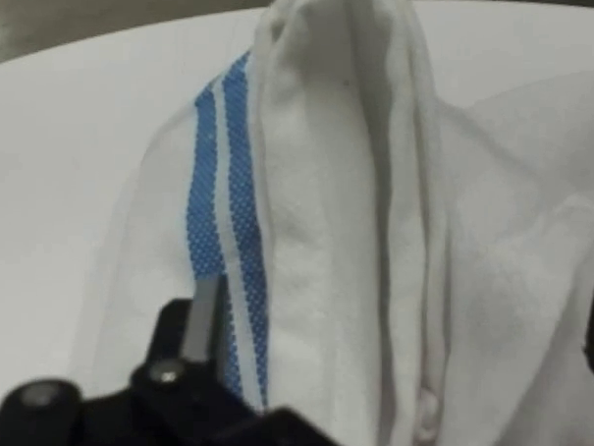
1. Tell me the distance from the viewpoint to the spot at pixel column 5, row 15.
163.9 centimeters
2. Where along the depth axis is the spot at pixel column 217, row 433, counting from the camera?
9.7 centimeters
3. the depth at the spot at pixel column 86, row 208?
29.0 centimeters
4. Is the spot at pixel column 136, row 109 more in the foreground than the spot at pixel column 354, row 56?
No
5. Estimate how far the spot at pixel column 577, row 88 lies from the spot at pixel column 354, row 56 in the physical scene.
13.2 centimeters
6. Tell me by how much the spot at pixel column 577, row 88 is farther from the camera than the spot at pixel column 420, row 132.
9.5 centimeters
